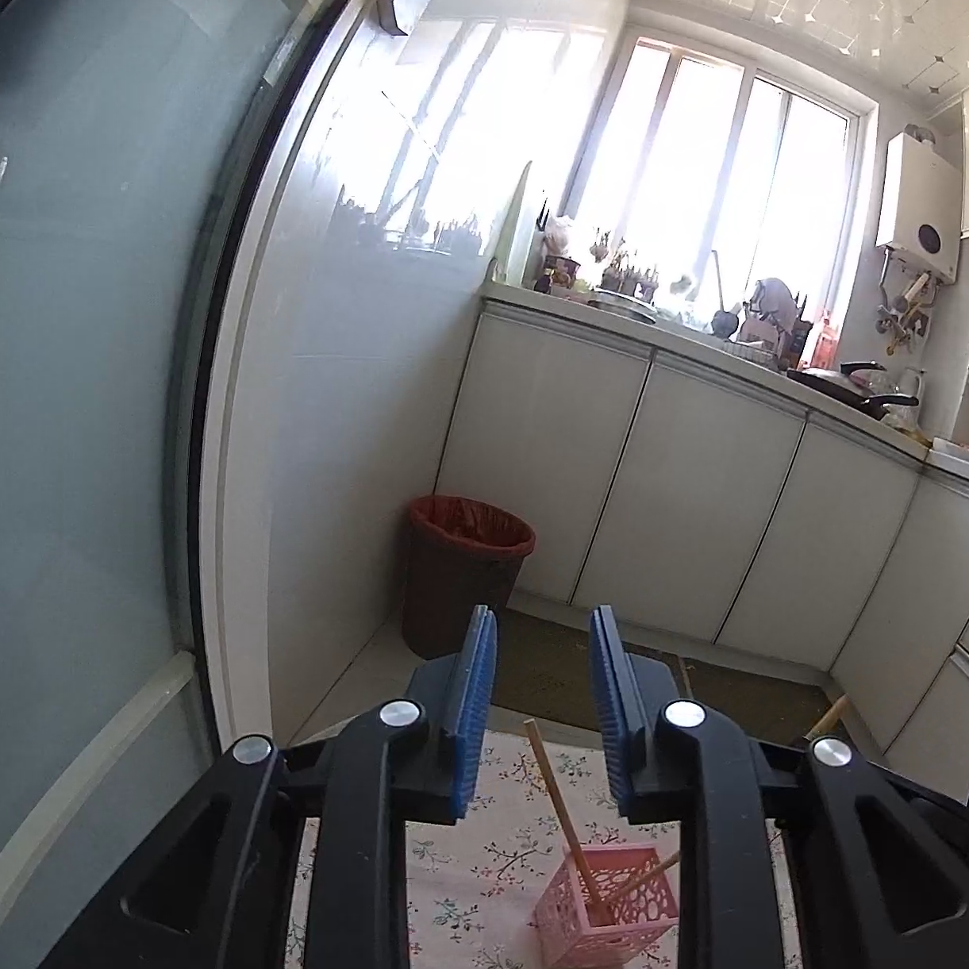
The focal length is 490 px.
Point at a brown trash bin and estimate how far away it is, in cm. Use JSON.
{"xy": [467, 549], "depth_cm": 88.3}
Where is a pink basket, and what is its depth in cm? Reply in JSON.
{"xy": [644, 914], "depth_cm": 26.4}
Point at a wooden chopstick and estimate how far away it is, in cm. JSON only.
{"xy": [534, 732], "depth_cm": 28.7}
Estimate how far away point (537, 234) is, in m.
1.340
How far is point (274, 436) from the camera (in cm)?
25.7
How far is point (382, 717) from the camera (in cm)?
7.6
